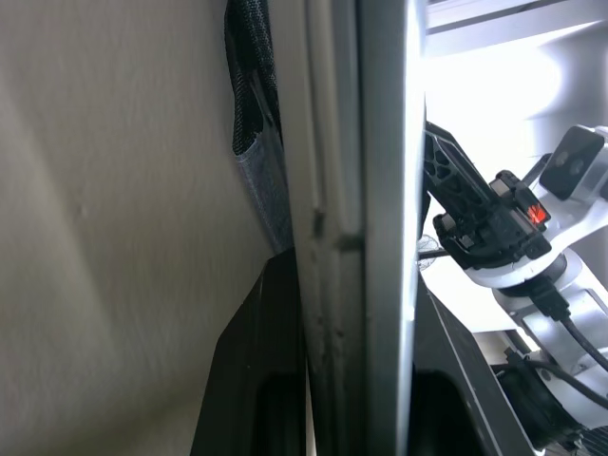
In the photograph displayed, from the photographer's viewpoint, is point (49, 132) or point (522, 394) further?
point (522, 394)

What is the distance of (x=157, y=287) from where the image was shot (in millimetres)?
81

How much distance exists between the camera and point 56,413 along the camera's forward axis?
0.221 feet

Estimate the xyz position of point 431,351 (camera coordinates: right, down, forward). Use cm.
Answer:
(2.2, 2.1, 6.4)

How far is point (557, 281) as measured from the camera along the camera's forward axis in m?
0.217

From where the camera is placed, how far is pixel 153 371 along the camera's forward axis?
7.9 centimetres

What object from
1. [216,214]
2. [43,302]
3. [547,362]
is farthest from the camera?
[547,362]

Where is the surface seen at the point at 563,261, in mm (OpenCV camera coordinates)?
(153, 20, 216)

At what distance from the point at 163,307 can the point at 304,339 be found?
3.5cm

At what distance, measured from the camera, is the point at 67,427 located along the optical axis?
69mm

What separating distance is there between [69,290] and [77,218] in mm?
14

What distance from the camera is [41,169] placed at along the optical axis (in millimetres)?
68

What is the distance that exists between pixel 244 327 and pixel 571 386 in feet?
0.832

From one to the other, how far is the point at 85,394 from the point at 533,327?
0.799ft

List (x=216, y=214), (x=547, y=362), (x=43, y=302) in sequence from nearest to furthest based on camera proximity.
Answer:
(x=43, y=302), (x=216, y=214), (x=547, y=362)

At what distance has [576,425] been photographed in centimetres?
23.1

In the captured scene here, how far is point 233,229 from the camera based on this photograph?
98 millimetres

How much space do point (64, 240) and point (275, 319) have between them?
1.67 inches

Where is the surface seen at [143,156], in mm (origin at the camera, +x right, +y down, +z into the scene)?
(-34, -16, 81)

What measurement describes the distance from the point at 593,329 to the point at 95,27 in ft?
0.891

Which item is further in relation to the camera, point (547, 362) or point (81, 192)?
point (547, 362)

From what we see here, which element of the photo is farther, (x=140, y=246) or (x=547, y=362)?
(x=547, y=362)

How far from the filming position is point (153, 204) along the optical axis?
8.1 centimetres
